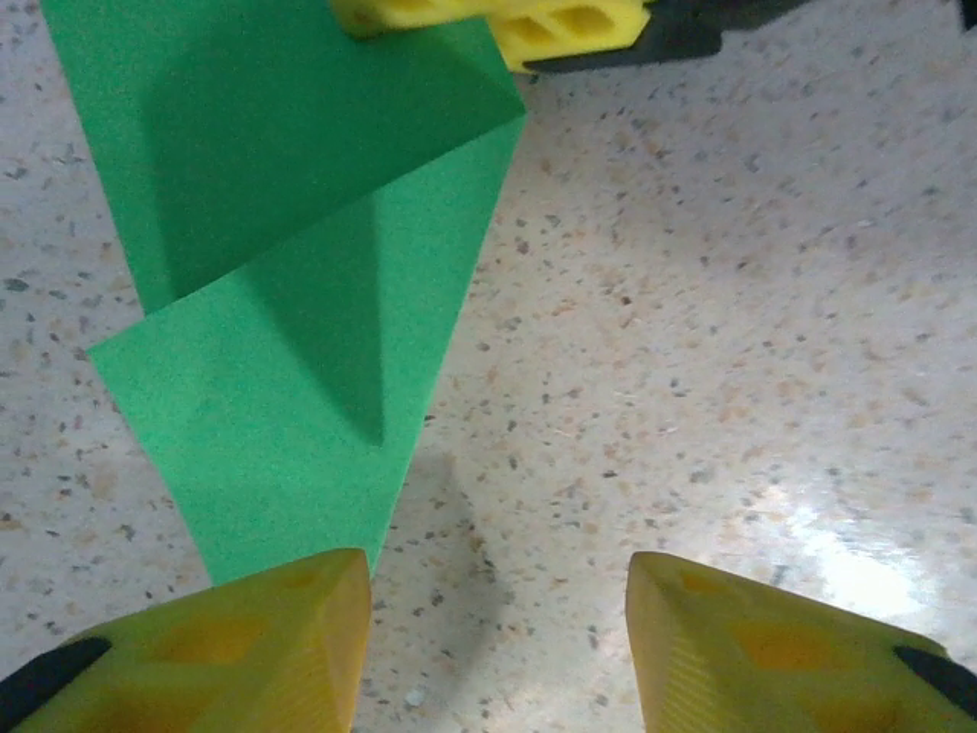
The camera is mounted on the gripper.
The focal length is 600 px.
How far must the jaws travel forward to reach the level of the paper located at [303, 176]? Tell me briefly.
59 mm in the pointing direction.
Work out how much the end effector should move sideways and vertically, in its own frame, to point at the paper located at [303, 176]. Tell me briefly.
Move 41 mm to the left and 52 mm up.
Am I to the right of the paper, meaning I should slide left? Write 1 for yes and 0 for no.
1
